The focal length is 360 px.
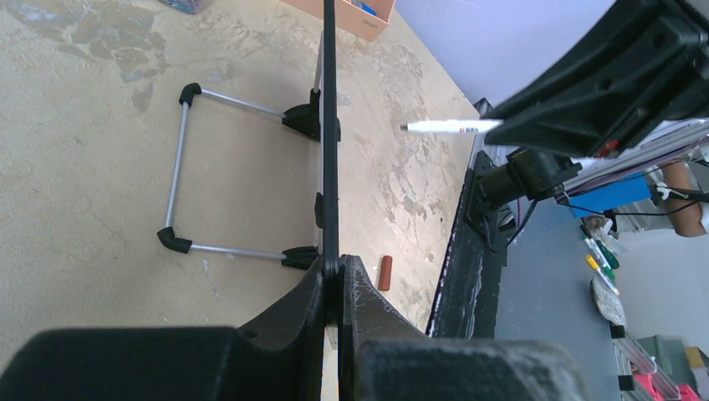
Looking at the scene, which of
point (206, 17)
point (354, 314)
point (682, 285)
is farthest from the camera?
point (682, 285)

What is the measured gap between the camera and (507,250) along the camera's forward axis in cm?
60.9

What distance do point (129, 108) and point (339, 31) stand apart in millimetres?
349

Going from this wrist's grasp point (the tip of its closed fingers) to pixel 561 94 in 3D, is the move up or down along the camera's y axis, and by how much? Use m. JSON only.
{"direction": "up", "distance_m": 0.099}

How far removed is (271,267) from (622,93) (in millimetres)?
293

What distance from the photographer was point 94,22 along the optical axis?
0.30 m

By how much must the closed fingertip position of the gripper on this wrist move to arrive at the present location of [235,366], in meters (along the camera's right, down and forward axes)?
(-0.005, -0.008, -0.112)

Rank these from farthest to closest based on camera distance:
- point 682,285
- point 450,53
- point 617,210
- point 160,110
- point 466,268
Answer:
point 682,285
point 617,210
point 450,53
point 466,268
point 160,110

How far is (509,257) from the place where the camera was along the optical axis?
61.1cm

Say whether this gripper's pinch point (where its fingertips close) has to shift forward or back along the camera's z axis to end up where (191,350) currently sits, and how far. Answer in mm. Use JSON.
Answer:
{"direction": "back", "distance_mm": 115}

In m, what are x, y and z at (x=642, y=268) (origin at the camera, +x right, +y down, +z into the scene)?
(0.830, 0.189, 1.042)

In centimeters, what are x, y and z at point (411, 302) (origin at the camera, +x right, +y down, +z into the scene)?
(6.1, 11.6, 42.1)

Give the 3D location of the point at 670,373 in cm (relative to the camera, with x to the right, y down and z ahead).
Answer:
(74.0, 40.2, 84.7)

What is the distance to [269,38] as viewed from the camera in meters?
0.43

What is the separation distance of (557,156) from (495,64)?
13.13 inches

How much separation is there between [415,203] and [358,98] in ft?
0.55

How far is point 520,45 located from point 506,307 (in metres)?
0.52

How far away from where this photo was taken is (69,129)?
25.7 centimetres

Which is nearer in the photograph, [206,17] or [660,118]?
[660,118]

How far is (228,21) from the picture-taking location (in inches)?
15.73

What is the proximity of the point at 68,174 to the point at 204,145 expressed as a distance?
104mm

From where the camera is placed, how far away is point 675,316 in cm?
98.6

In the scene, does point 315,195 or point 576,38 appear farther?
point 576,38

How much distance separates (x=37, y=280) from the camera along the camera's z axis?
215mm

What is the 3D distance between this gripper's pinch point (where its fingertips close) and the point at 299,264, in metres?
0.19

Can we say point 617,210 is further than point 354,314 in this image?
Yes

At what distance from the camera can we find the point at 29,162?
235 mm
